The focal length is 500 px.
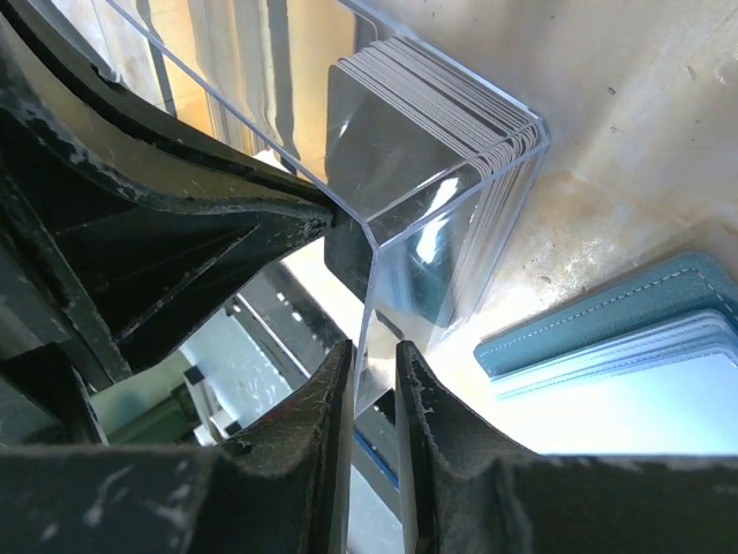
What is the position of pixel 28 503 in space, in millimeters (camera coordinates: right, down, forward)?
(-21, 14, 32)

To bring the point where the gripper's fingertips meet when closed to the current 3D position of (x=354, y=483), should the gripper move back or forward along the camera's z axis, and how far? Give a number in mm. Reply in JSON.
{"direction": "forward", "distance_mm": 283}

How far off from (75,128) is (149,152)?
0.026 m

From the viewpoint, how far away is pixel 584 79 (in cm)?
11.2

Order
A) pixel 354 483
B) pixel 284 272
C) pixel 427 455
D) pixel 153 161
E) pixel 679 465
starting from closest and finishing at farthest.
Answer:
pixel 679 465, pixel 427 455, pixel 153 161, pixel 284 272, pixel 354 483

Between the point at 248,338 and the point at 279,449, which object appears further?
the point at 248,338

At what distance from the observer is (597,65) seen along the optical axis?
0.354 ft

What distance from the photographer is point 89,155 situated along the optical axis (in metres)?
0.082

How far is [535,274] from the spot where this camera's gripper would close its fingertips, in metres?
0.055

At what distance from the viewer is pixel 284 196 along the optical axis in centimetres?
14.5

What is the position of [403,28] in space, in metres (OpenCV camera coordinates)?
(0.010, -0.073, 0.145)

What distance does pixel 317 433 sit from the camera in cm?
8.0

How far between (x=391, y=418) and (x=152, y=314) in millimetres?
206

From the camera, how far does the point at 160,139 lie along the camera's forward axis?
0.115m

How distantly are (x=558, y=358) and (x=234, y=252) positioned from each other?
10.3cm

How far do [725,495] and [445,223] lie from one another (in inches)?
3.45

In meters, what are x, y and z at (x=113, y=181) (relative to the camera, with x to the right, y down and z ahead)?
(-0.044, -0.017, 0.088)

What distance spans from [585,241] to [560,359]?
39 millimetres

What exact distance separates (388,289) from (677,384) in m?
0.075

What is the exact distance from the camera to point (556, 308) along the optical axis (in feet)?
0.506

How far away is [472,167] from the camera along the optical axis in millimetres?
113

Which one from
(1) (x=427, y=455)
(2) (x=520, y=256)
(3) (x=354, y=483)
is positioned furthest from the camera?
(3) (x=354, y=483)

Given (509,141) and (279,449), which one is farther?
(509,141)

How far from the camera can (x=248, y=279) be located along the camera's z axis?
0.162m

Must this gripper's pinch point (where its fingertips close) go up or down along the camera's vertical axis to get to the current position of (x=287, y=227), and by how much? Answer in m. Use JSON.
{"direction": "up", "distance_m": 0.036}

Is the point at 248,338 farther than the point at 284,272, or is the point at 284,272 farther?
the point at 248,338

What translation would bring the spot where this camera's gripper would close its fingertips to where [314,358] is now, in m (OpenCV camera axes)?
(-0.041, 0.037, 0.212)
